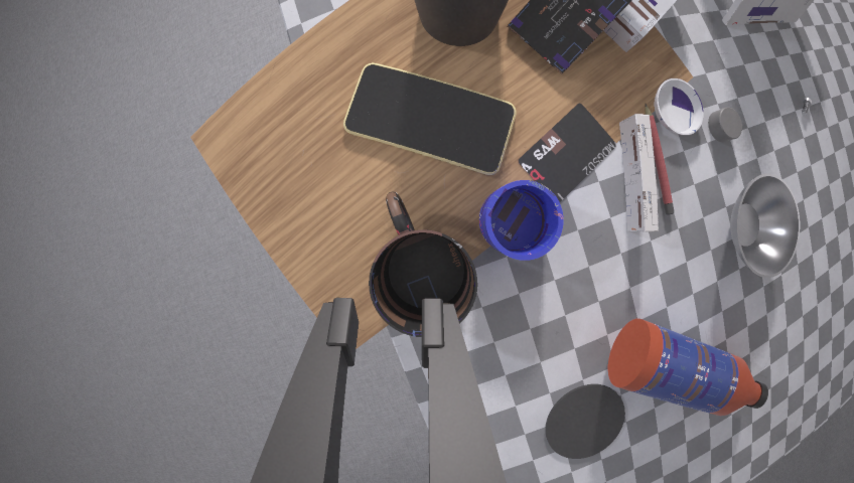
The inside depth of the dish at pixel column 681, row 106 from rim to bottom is 1.1 cm.
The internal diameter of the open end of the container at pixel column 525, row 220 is 5.2 cm.
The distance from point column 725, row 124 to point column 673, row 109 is 6.0 cm.
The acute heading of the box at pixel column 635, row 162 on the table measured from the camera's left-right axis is 87 deg.
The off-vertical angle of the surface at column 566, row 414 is 90 deg.
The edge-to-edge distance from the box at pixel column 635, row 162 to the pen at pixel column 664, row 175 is 1.4 cm.
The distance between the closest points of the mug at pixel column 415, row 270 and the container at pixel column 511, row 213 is 2.1 cm.
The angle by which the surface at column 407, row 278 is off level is 0 deg.
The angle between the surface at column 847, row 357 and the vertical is 90 deg.
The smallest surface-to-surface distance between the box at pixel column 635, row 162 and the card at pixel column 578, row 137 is 0.6 cm.
